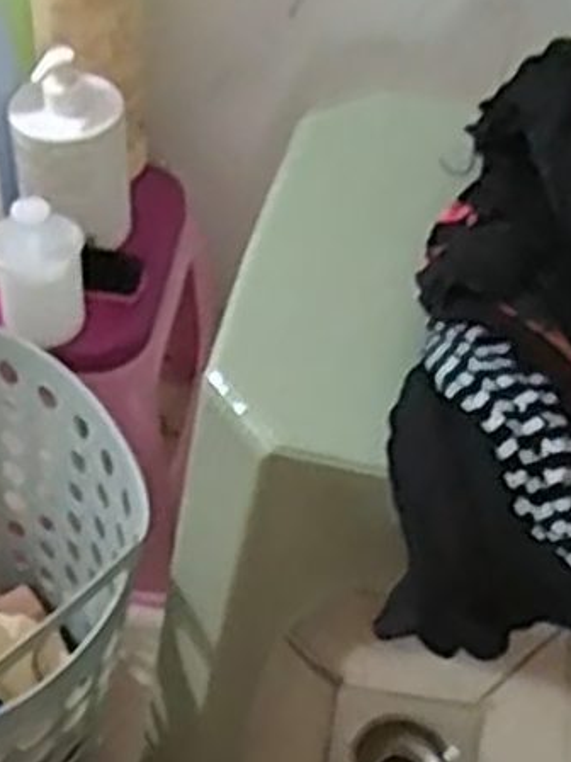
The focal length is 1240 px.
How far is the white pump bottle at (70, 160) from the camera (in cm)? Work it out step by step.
Edges: (70, 48), (87, 242)
Physical size ≈ 14.4 cm
Size in the image = sqrt((87 - 70)^2 + (242 - 48)^2) = 195 px
Depth = focal length * physical size / size in the image = 1240 * 14.4 / 195 = 91.6 cm
